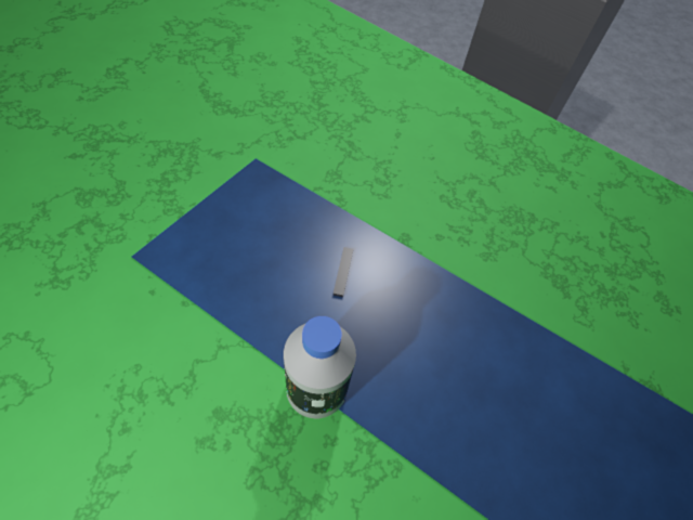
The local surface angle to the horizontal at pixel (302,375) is 56°.
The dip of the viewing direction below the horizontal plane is 55°.
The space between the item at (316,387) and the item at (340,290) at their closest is 7.6 cm.
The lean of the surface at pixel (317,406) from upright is 0°.
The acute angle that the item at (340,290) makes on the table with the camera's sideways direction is 80°.
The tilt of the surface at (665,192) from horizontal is 0°.
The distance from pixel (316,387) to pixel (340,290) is 16.2 cm.
